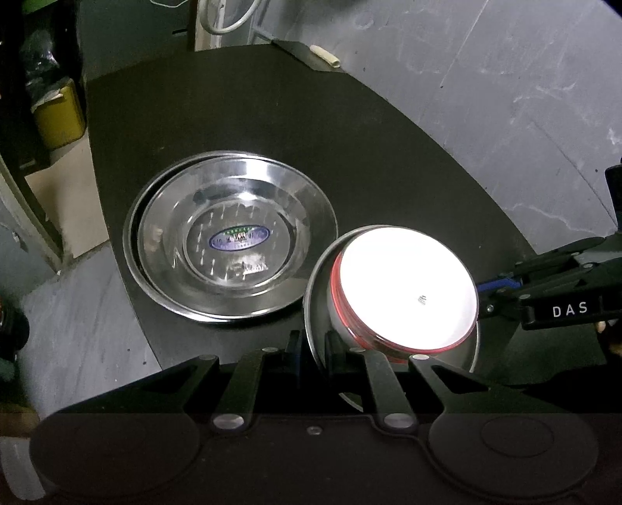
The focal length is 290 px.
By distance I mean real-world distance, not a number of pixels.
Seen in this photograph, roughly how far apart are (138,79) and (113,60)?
2.370ft

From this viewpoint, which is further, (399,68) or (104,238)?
(104,238)

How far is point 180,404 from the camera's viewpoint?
0.061 m

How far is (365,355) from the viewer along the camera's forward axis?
0.097m

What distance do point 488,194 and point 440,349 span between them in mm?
372

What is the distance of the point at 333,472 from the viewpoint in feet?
0.142

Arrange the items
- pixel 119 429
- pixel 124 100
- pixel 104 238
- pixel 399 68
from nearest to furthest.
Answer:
pixel 119 429, pixel 124 100, pixel 399 68, pixel 104 238

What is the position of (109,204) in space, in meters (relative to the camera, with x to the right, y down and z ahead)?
(-0.202, -0.060, 0.227)

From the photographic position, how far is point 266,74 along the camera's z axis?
0.415 metres

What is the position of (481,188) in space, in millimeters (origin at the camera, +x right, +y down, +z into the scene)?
(266, -122, 399)

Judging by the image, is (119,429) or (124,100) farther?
(124,100)

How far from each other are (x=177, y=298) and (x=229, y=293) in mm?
41

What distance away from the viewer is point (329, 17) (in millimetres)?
439

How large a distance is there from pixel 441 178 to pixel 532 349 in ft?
0.863

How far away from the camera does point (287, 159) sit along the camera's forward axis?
0.311 metres

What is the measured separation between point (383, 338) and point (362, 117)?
0.382m

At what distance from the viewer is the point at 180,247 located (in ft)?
0.712

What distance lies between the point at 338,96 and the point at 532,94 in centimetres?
31.2

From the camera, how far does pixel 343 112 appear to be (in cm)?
39.8

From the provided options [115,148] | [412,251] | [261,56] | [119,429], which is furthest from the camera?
[261,56]

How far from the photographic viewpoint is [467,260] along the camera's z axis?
1.003 feet

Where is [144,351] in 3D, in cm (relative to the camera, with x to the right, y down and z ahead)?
(-56.2, 28.4, 80.2)
